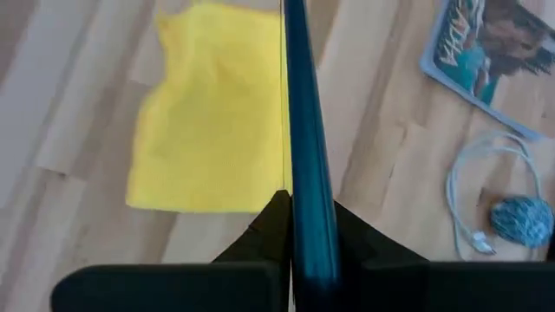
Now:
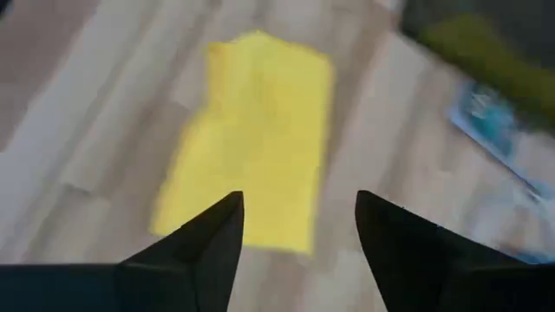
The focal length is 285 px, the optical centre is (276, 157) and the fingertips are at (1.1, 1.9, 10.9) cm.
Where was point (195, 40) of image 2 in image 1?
[144, 16]
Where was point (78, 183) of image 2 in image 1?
[53, 166]
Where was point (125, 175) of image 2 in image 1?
[96, 154]
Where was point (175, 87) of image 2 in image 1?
[132, 66]
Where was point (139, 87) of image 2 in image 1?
[97, 69]
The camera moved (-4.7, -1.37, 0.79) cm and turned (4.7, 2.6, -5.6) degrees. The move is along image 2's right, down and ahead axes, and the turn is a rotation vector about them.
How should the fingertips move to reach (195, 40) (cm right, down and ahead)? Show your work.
Match in image 1: (144, 16)
Lens distortion: small
Without the rotation = (144, 16) rotated by (-4.7, -2.6, 5.6) degrees = (147, 29)
Parallax in x = 147 − 195 = -48 px
Pixels from centre = 147 − 276 = -129 px
Depth = (focal length × move right − pixels from centre × move ahead) / parallax = (285 × (-4.7) − (-129) × 0.79) / (-48) = (-1339.5 − (-101.91)) / (-48) = -1237.59 / (-48) = 25.8 cm
Right of the camera = (x − centre x) × depth / focal length = (195 − 276) × 25.8 / 285 = -7.3 cm
Down from the camera = (y − centre y) × depth / focal length = (40 − 157) × 25.8 / 285 = -10.6 cm
From the fingertips = (right, down, depth) − fingertips = (-7.3, -10.6, 25.8) − (1.1, 1.9, 10.9) = (-8.4, -12.5, 14.9) cm
Between the fingers? no
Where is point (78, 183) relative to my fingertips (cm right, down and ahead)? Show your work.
Match in image 1: (53, 166)
Lens distortion: small
Without the rotation = (53, 166) rotated by (-4.7, -2.6, 5.6) degrees = (30, 167)
Parallax in x = 30 − 78 = -48 px
Pixels from centre = 30 − 276 = -246 px
Depth = (focal length × move right − pixels from centre × move ahead) / parallax = (285 × (-4.7) − (-246) × 0.79) / (-48) = (-1339.5 − (-194.34)) / (-48) = -1145.16 / (-48) = 23.9 cm
Right of the camera ≈ -16.8 cm
Down from the camera ≈ 2.2 cm
From the fingertips = (right, down, depth) − fingertips = (-16.8, 2.2, 23.9) − (1.1, 1.9, 10.9) = (-17.9, 0.3, 13.0) cm
Between the fingers? no
